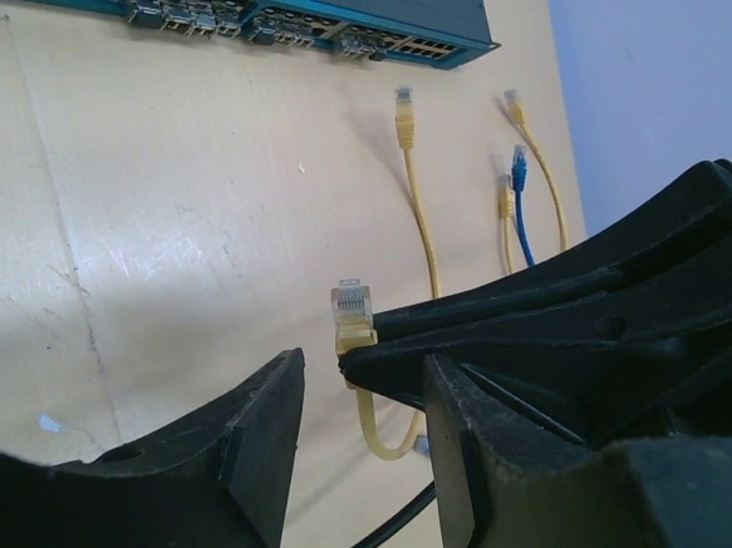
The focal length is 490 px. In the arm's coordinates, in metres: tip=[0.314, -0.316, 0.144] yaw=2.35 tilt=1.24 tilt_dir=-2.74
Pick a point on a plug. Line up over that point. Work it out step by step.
Plug: at (352, 307)
Going straight down, the gripper lands at: (177, 376)
Offset right in the image ≈ -0.004 m
Offset up in the image ≈ 0.016 m
Image right, in the arm's axes = (cos(yaw), sin(yaw)) = (cos(2.35), sin(2.35)) = (-0.703, 0.711)
Image up, in the arm's axes = (-sin(yaw), cos(yaw)) = (-0.711, -0.703)
Move = offset right × image right + offset up × image up = -0.004 × (-0.703, 0.711) + 0.016 × (-0.711, -0.703) = (-0.009, -0.014) m
New position = tip + move = (0.314, -0.316) + (-0.009, -0.014) = (0.305, -0.330) m
Length of the move = √((-0.009)² + (-0.014)²) = 0.017 m
Lined up before the move (within 0.02 m)? 0.017 < 0.02, so yes
